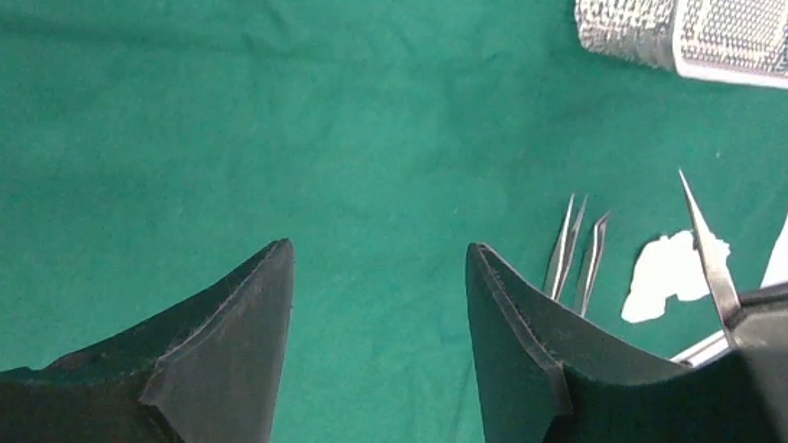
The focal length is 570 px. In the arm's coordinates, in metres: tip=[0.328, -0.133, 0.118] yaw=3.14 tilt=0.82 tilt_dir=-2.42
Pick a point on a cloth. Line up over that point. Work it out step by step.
Cloth: at (221, 42)
Going straight down, the gripper lands at: (227, 159)
Gap right in the picture ≈ 0.002 m
Gap up in the picture ≈ 0.045 m
Picture right, in the arm's axes = (cos(yaw), sin(yaw)) = (cos(3.14), sin(3.14)) = (-1.000, 0.002)
Picture up, in the arm's axes = (-sin(yaw), cos(yaw)) = (-0.002, -1.000)
Move = gap right × picture right + gap up × picture up = 0.002 × (-1.000, 0.002) + 0.045 × (-0.002, -1.000) = (-0.002, -0.045) m
New position = tip + move = (0.328, -0.133) + (-0.002, -0.045) = (0.326, -0.178) m
Distance to move = √((-0.002)² + (-0.045)²) = 0.045 m
Lined up before the move (within 0.02 m)? 0.045 ≥ 0.02, so no
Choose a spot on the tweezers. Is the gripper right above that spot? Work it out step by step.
Tweezers: at (562, 259)
Going straight down, the gripper lands at: (227, 159)
Gap right in the picture ≈ 0.233 m
Gap up in the picture ≈ -0.126 m
Picture right, in the arm's axes = (cos(yaw), sin(yaw)) = (cos(3.14), sin(3.14)) = (-1.000, 0.002)
Picture up, in the arm's axes = (-sin(yaw), cos(yaw)) = (-0.002, -1.000)
Move = gap right × picture right + gap up × picture up = 0.233 × (-1.000, 0.002) + (-0.126) × (-0.002, -1.000) = (-0.233, 0.126) m
New position = tip + move = (0.328, -0.133) + (-0.233, 0.126) = (0.095, -0.007) m
Distance to move = √((-0.233)² + 0.126²) = 0.265 m
Lined up (within 0.02 m)? 0.265 ≥ 0.02, so no
